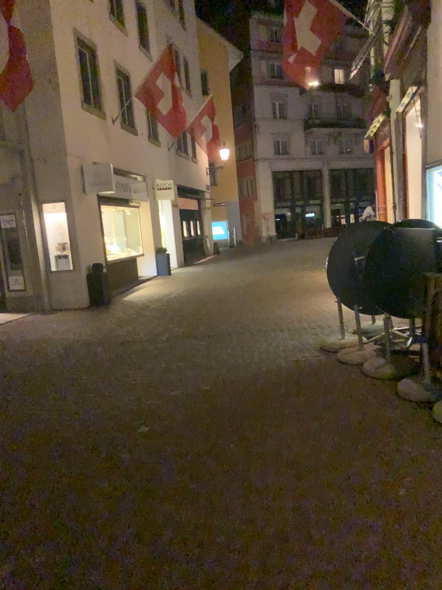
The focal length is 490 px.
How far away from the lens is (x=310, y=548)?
217 centimetres

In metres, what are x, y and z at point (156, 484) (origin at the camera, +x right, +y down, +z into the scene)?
(-0.38, 1.15, 2.90)

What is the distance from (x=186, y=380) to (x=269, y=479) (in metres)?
2.09

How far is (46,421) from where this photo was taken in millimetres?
4148

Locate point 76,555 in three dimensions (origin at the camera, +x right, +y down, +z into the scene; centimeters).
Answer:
(-70, 129, 238)

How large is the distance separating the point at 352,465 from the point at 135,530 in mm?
1235

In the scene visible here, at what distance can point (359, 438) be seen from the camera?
311 centimetres

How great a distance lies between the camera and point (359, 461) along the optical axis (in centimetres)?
283

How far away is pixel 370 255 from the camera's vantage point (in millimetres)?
4793

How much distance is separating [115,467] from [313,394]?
166cm

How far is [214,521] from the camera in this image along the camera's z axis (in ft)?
8.09

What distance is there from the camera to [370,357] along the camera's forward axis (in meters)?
4.57

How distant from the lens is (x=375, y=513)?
2.34 metres

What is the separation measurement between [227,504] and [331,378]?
1955 mm

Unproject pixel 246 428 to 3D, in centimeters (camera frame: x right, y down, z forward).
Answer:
(19, 99, 348)

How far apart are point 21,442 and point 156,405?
1095mm

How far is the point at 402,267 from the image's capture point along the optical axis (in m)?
4.50
